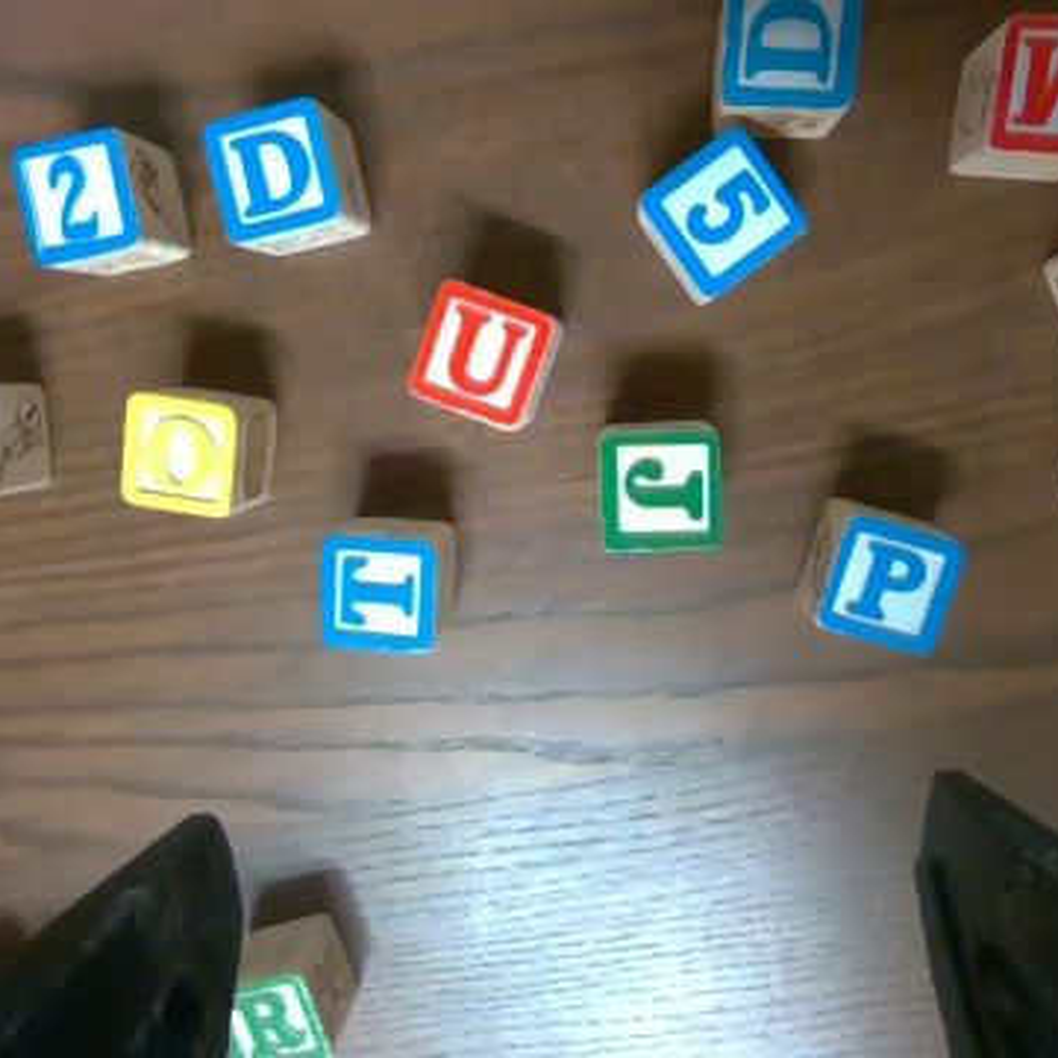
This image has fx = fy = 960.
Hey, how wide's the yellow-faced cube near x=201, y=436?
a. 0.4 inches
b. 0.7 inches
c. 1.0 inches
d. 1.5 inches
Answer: d.
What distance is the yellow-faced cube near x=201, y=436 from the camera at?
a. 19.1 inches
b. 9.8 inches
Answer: b.
